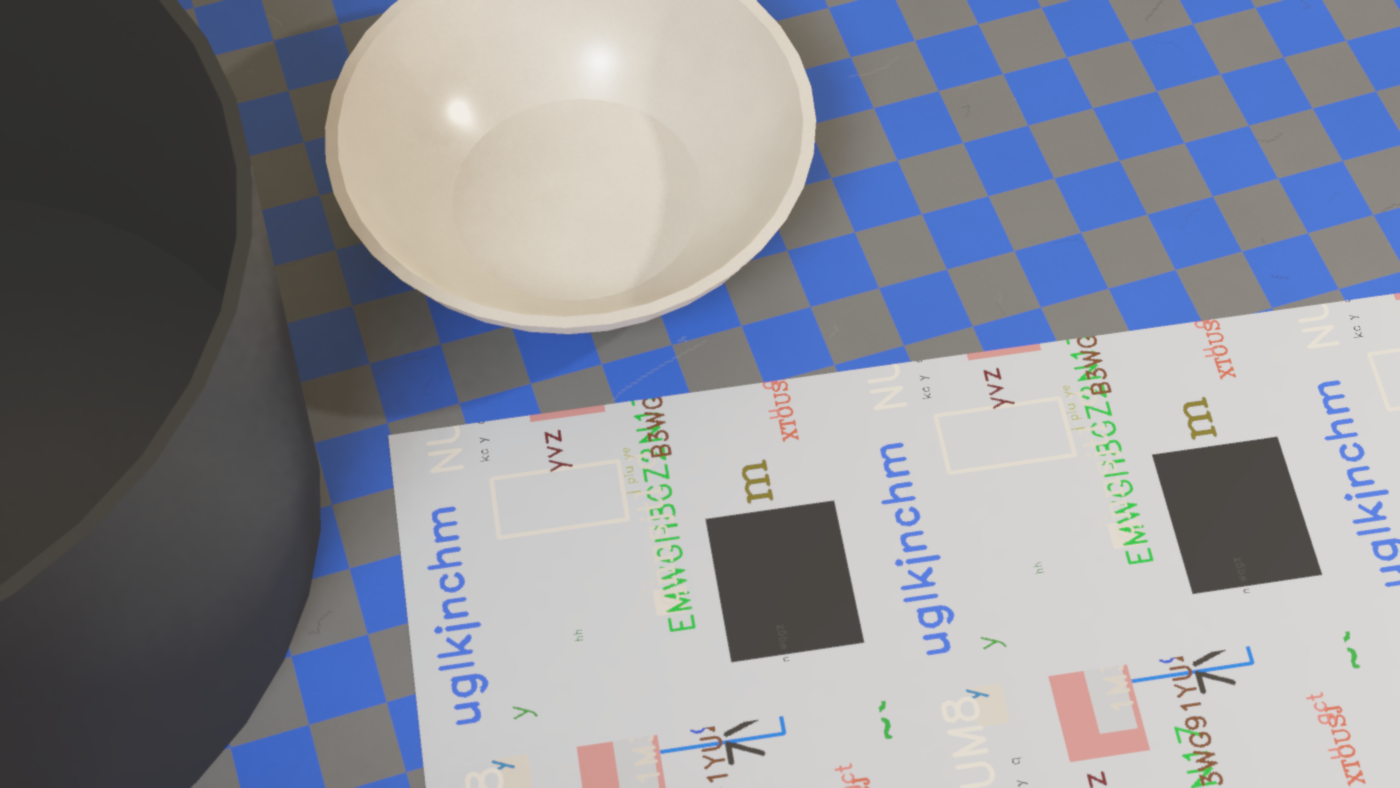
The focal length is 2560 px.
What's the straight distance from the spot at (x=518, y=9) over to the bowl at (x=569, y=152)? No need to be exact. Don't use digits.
Four centimetres.
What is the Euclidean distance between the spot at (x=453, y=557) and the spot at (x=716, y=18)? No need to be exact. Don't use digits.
Fifteen centimetres.
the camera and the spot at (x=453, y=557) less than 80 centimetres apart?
Yes.
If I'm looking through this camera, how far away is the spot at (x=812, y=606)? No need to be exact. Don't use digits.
Fifty-eight centimetres.
